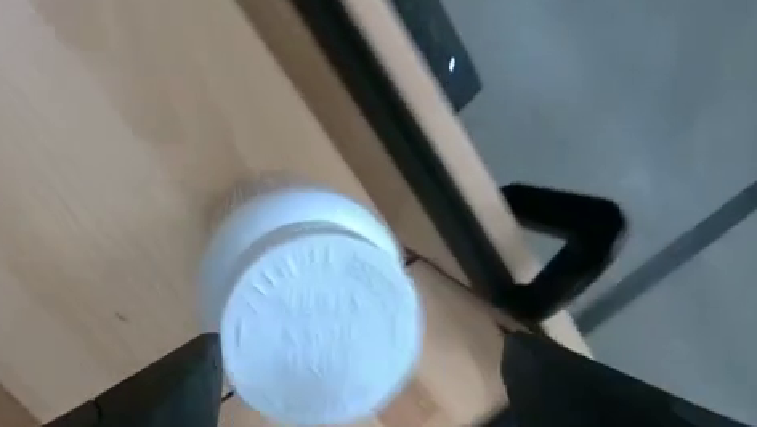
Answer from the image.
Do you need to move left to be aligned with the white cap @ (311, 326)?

yes

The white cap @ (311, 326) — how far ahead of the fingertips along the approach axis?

Approximately 24 millimeters.

